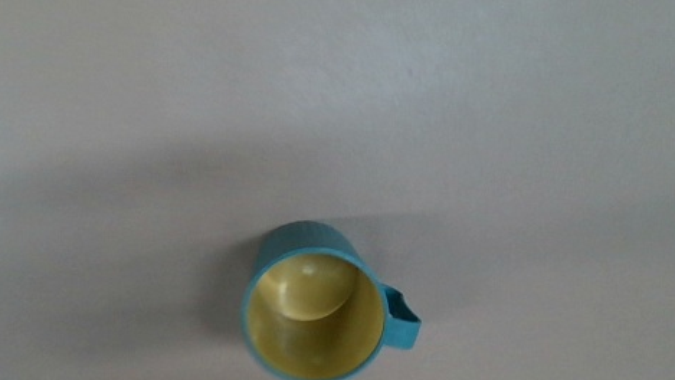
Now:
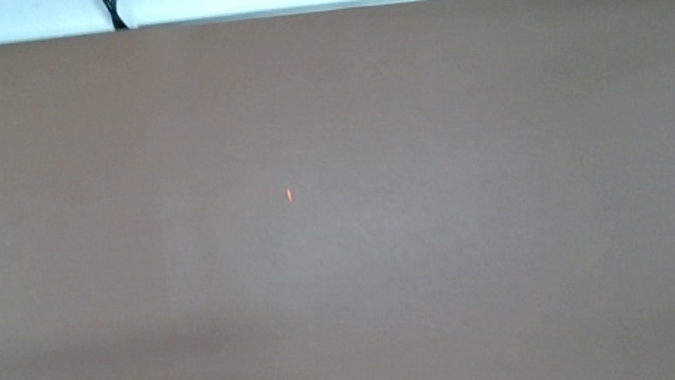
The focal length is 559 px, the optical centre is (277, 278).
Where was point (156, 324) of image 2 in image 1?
[143, 181]
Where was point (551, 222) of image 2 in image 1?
out of view
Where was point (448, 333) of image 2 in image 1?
[602, 184]
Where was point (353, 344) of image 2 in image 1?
[451, 205]
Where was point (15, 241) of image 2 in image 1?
out of view
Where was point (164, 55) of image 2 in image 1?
out of view
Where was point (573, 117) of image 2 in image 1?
out of view
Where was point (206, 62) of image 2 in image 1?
out of view
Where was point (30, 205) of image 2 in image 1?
out of view
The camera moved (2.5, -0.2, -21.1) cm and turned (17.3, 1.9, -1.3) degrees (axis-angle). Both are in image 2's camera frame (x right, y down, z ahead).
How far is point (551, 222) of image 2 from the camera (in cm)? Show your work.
Same point in image 1: out of view, so can't triangulate
Depth by eye: about 59.3 cm
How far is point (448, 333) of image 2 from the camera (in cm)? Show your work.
Same point in image 1: (602, 184)
Lens distortion: small
Without the rotation = (602, 184) rotated by (-17.3, -1.9, 1.3) degrees = (577, 361)
Shift in x = 577 - 448 = 129 px
Pixels from centre = 577 - 277 = 300 px
Depth = (focal length * move right - pixels from centre * move ahead) / shift = (559 * 2.5 - 300 * (-21.1)) / 129 = (1397.5 - (-6330)) / 129 = 7727.5 / 129 = 59.9 cm
